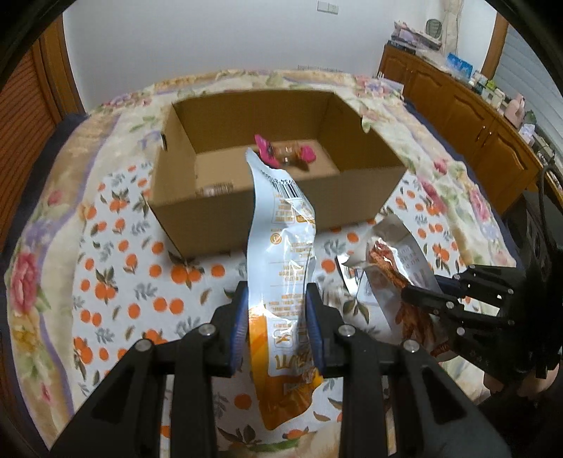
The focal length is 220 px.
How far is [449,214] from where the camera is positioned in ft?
1.311

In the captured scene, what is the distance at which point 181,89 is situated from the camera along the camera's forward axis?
0.643m

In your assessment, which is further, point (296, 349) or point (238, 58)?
point (238, 58)

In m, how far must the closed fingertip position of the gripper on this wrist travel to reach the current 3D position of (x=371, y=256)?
0.099

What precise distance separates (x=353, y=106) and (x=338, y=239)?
600 mm

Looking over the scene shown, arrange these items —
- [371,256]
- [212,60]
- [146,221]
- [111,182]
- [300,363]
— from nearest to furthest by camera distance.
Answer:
[300,363]
[371,256]
[146,221]
[111,182]
[212,60]

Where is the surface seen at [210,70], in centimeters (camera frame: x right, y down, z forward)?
(-51.3, -121.7, 121.5)

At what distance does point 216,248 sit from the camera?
278 mm

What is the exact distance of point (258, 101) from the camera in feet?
1.115

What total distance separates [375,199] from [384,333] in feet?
0.622

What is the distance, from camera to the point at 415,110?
2.547ft

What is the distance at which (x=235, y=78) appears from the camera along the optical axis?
685 mm

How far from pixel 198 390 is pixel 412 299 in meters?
0.177

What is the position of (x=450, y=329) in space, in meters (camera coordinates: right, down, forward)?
(0.127, 0.070, 0.111)

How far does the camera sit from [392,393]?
0.056m

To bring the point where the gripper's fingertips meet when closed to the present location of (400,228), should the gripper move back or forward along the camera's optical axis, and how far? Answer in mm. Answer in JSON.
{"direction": "forward", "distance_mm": 44}

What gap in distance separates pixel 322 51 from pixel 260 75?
1.070m

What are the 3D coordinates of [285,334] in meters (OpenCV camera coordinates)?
(0.003, 0.053, 0.107)

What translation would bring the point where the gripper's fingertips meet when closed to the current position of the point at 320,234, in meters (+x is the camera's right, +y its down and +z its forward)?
(0.062, -0.035, 0.194)

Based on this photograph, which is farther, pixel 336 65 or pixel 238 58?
pixel 336 65

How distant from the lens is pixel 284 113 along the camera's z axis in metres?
0.375

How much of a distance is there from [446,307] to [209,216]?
0.234m

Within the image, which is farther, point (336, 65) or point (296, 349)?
point (336, 65)

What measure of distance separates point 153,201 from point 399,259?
23.4 centimetres

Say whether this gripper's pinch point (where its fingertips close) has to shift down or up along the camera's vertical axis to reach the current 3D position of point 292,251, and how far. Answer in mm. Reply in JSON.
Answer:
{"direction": "up", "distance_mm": 25}

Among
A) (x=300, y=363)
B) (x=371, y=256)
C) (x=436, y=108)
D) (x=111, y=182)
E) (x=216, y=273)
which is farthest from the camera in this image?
(x=436, y=108)

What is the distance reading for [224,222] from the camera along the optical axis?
231 millimetres
